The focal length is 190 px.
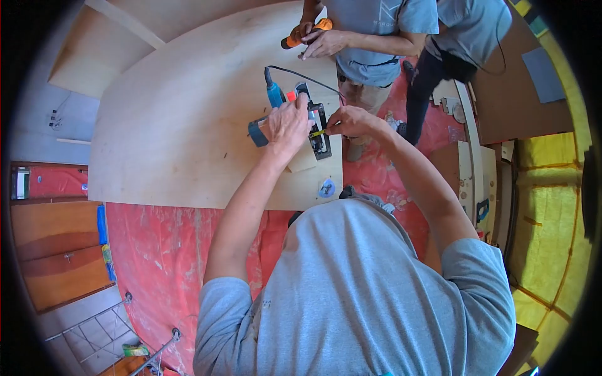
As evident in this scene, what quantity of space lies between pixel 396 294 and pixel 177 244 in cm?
213.5

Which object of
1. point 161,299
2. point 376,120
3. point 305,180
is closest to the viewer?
point 376,120

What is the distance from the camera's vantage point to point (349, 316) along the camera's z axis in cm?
20.0

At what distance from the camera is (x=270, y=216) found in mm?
1605

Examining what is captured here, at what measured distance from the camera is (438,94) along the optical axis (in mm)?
1335

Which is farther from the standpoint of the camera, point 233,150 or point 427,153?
point 427,153

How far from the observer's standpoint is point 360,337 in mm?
168

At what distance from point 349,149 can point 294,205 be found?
0.928 metres

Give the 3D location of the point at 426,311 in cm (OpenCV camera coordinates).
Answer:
(14.9, 14.0, 16.4)

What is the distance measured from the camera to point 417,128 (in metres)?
1.204

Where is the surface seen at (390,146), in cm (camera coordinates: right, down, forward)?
(19.6, -10.6, 38.8)

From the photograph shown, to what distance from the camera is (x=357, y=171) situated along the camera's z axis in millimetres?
1487

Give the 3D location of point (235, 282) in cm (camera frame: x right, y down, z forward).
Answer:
(-11.9, 15.6, 30.2)

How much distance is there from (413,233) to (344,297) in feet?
4.893

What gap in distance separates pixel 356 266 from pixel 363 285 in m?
0.042

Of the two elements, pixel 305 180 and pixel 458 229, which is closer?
pixel 458 229

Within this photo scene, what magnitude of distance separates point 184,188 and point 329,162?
0.684 metres

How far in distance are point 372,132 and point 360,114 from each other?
0.058m

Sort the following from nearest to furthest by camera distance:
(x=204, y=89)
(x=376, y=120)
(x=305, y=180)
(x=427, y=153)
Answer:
(x=376, y=120) → (x=305, y=180) → (x=204, y=89) → (x=427, y=153)

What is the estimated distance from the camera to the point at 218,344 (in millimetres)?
188

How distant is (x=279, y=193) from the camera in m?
0.724

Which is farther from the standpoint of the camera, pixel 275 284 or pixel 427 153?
pixel 427 153

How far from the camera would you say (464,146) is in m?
0.977
